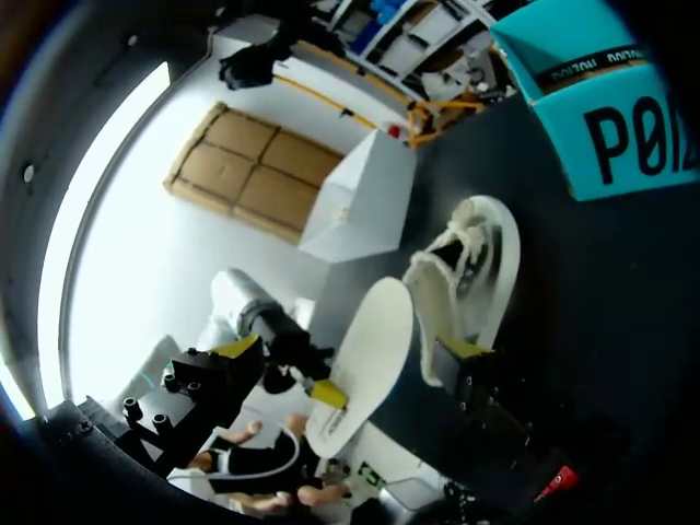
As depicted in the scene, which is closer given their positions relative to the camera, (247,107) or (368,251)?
(368,251)

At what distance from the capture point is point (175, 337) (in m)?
1.185

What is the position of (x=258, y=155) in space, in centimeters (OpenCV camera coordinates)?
(-66.0, -74.6, 146.4)

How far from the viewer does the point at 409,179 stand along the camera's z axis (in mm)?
555

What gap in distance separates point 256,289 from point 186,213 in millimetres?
1385

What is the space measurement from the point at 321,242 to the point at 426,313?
16.22 inches

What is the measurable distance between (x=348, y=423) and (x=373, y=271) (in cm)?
39.7

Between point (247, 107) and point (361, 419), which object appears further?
point (247, 107)

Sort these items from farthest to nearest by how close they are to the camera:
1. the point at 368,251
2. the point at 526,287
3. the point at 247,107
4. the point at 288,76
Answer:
the point at 288,76 → the point at 247,107 → the point at 368,251 → the point at 526,287

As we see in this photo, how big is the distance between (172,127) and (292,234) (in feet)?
4.678

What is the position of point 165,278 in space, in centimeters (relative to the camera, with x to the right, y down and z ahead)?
(-124.7, 13.0, 119.9)

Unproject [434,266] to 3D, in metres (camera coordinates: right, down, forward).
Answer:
(0.101, 0.008, 0.264)

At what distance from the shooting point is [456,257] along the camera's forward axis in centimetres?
23.0

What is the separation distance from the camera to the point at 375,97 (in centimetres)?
187.7

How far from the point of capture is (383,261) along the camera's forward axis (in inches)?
21.46

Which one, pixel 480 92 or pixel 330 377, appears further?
pixel 480 92

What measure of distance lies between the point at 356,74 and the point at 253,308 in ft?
7.968

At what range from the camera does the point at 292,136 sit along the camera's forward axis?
1582 millimetres

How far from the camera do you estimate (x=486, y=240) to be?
0.779ft

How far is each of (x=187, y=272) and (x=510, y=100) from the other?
178.1 cm

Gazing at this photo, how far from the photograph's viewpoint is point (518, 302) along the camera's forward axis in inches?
8.79

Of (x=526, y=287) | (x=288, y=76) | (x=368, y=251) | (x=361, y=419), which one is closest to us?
(x=361, y=419)

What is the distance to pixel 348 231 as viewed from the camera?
0.500 m
